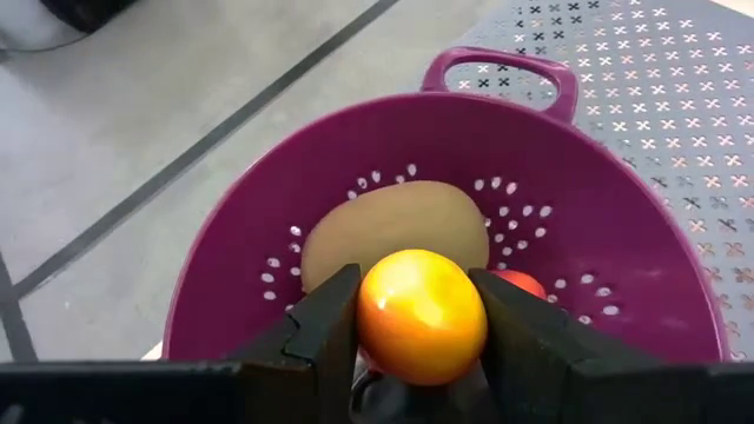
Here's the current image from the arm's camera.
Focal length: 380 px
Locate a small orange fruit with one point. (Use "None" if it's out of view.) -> (x=421, y=317)
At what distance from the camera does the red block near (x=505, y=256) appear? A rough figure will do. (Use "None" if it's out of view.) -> None
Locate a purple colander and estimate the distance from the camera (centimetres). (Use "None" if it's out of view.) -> (x=236, y=236), 14 centimeters
